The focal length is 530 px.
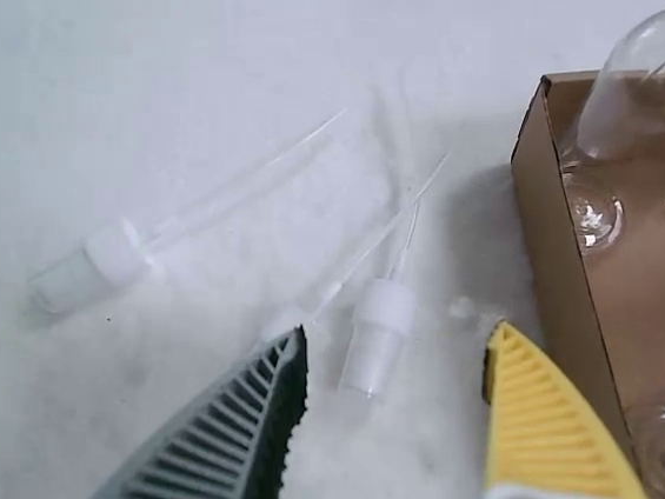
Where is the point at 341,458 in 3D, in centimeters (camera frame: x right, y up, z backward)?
(0.3, -7.1, -18.1)

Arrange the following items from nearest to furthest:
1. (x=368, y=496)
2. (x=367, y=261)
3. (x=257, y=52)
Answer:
(x=368, y=496)
(x=367, y=261)
(x=257, y=52)

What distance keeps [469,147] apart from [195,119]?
12.5 centimetres

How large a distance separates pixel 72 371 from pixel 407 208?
144 millimetres

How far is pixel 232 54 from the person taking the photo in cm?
26.4

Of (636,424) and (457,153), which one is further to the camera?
(457,153)

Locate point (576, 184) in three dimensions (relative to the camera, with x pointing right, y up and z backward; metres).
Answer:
(0.100, 0.027, -0.217)

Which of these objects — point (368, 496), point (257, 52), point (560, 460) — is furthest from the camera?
point (257, 52)

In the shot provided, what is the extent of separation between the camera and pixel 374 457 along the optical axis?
0.180m

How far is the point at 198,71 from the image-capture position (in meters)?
0.261

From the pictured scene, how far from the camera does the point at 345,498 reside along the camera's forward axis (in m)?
0.175

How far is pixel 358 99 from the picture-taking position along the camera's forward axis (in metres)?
0.248

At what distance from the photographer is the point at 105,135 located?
0.806 ft

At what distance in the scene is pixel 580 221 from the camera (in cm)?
21.1

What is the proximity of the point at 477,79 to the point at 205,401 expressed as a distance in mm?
206

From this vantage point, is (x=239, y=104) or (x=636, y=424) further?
(x=239, y=104)

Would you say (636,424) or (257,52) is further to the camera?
(257,52)

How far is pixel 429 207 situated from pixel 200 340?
0.106 metres

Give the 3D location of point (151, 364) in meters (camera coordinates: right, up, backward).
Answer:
(-0.067, -0.042, -0.198)

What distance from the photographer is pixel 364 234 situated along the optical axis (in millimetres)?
217

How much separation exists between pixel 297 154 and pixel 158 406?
11.7 centimetres

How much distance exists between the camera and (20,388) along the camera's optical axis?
197 mm

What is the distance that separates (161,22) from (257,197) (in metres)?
0.120
